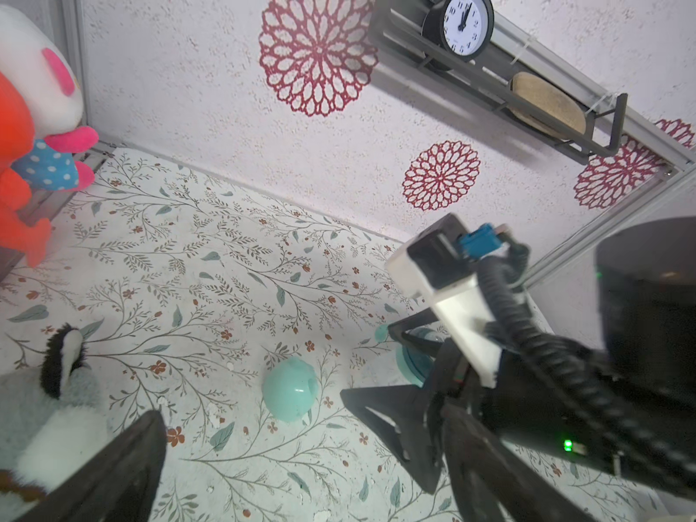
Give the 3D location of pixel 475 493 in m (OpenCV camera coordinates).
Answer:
(0.034, 0.059, 0.085)

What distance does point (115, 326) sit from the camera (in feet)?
1.05

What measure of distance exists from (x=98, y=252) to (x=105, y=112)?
320mm

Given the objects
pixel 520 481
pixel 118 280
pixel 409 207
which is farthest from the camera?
pixel 409 207

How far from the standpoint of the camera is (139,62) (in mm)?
460

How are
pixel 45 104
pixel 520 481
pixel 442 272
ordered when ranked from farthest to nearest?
pixel 45 104
pixel 442 272
pixel 520 481

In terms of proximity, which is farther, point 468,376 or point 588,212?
point 588,212

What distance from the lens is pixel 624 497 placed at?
565 mm

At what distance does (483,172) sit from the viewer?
27.93 inches

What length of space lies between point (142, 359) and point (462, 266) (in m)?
0.35

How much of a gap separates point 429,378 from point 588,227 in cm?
89.2

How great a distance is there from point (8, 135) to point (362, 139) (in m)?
0.53

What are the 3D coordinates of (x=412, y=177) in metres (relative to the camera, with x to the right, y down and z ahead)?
(0.143, -0.181, 0.695)

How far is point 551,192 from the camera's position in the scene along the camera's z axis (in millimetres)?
770

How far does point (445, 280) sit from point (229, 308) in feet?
1.10

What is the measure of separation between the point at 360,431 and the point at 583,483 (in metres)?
0.41

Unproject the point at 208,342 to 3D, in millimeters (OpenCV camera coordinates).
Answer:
(-185, 100, 365)

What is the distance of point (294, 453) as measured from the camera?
0.34 m

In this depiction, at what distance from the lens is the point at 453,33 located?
42.6 cm

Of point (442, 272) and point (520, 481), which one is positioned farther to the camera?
point (442, 272)

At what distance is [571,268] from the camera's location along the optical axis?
0.91 metres

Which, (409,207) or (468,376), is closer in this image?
(468,376)

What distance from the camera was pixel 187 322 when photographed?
36.6 centimetres
